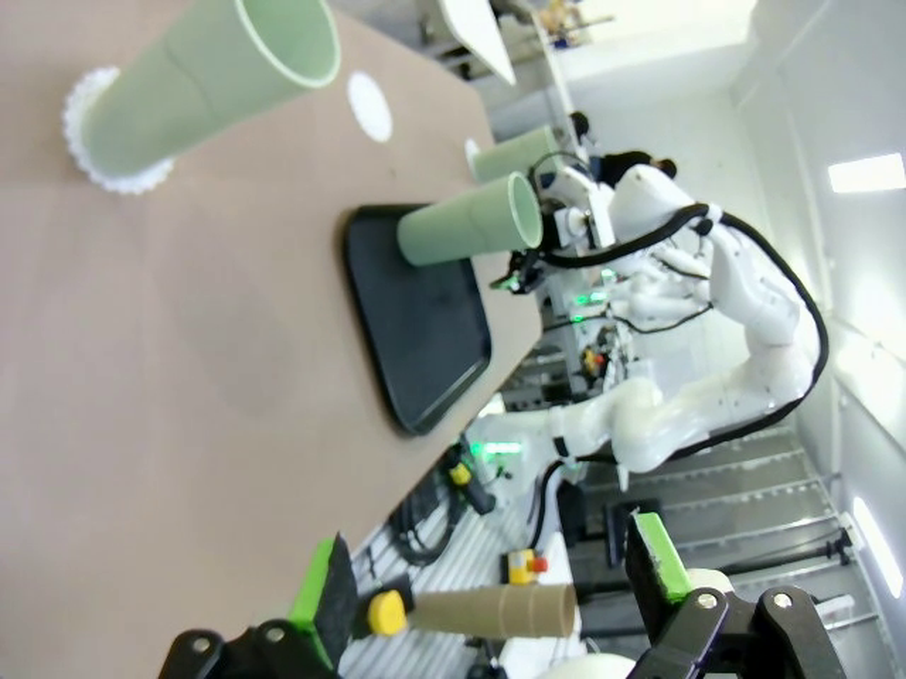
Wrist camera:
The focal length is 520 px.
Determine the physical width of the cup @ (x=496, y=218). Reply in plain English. Maybe 7.1 centimeters.
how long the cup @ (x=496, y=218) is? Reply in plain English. It comes to about 17.6 centimeters.
